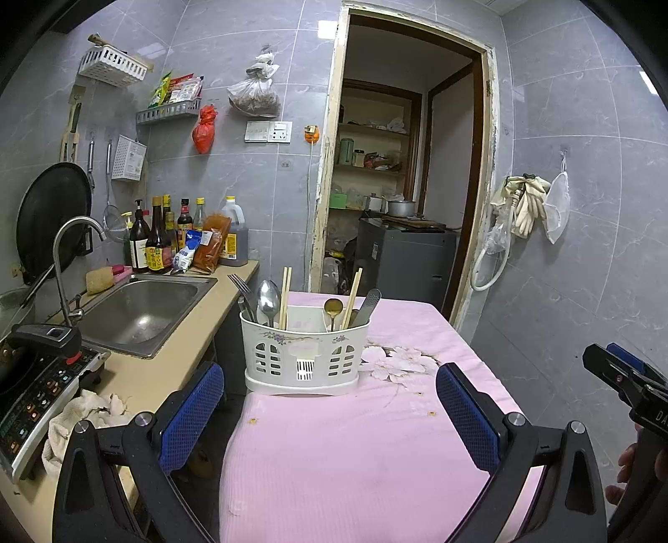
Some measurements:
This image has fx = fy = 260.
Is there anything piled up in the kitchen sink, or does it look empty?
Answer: The sink basin looks empty.
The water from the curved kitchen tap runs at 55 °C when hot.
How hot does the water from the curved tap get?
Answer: The hot water from the tap runs at 55 °C.
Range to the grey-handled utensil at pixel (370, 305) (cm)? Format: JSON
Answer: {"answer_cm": 37.7}
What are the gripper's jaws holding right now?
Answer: Nothing, they're open and empty
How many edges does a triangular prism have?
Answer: A triangular prism has nine edges.
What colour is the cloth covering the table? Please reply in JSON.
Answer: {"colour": "pink"}
